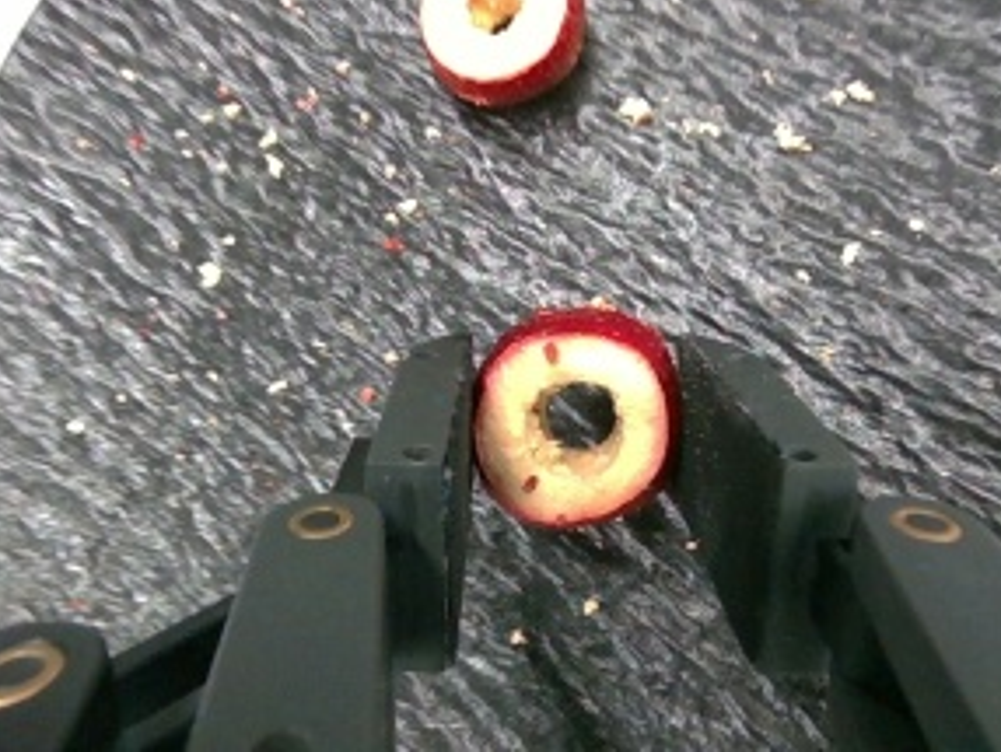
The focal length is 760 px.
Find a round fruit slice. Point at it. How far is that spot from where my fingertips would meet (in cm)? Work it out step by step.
Where the fingertips would meet: pixel (568, 389), depth ~ 11.2 cm
Round fruit slice: pixel (558, 355), depth ~ 9.7 cm
Ahead = object depth - fingertip depth = 9.7 - 11.2 = -1.5 cm
Right of the fingertips ~ -0.3 cm
Down from the fingertips ~ -0.6 cm
Straight-line distance = sqrt(ahead**2 + right**2 + down**2) = sqrt((-1.5)**2 + (-0.3)**2 + (-0.6)**2) = 1.6 cm
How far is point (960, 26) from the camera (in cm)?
11.8
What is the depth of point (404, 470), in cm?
7.2
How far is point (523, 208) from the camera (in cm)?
14.0
